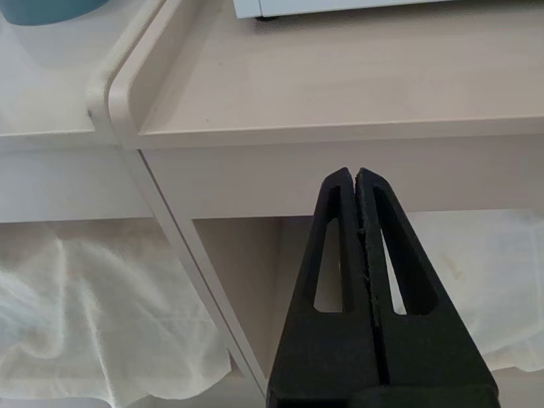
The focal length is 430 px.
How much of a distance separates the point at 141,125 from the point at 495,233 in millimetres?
423

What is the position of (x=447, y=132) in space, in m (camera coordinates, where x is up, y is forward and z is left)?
(0.048, 0.274, -0.118)

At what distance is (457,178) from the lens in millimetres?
308

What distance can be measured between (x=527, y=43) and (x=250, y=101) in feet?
0.722

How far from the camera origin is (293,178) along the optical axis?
32.2cm

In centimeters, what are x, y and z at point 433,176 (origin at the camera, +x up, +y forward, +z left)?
(2.0, 30.7, -12.1)

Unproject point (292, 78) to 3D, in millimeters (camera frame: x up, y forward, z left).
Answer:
(95, 322, -16)

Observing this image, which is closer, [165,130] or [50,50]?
[165,130]

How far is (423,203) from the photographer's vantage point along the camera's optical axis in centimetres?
33.3

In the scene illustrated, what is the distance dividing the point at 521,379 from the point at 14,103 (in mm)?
715

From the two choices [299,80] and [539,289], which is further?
[539,289]

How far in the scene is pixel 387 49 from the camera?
0.331 metres

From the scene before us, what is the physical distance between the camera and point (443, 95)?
0.284 metres

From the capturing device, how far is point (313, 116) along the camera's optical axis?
0.947 ft

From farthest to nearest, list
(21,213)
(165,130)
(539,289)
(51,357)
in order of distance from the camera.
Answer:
(51,357), (539,289), (21,213), (165,130)

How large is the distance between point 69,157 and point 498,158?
0.316 metres

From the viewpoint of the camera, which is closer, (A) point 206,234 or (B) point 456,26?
(B) point 456,26

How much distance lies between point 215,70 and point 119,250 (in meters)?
0.383

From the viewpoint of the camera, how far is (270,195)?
1.116 ft

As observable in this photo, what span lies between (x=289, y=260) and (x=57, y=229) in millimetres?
380

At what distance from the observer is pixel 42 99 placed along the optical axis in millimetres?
349

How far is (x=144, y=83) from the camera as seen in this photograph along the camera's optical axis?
0.314m

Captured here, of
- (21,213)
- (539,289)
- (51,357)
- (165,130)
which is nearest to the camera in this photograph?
(165,130)
